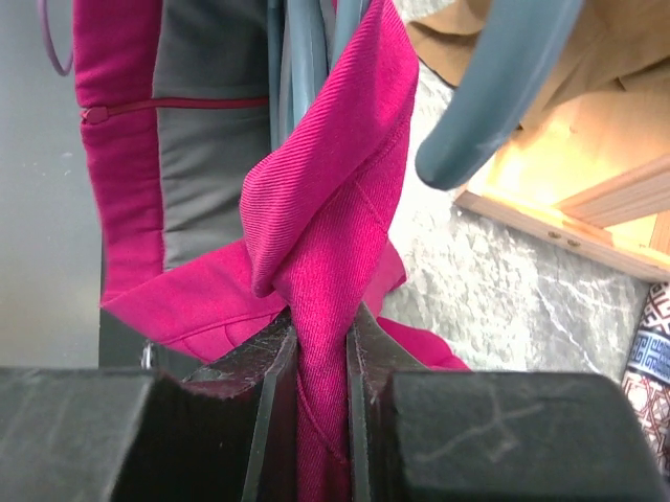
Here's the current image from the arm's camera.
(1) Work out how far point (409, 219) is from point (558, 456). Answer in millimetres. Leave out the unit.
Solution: 438
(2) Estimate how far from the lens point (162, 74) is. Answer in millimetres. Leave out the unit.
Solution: 238
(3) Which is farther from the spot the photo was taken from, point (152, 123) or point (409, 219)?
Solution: point (409, 219)
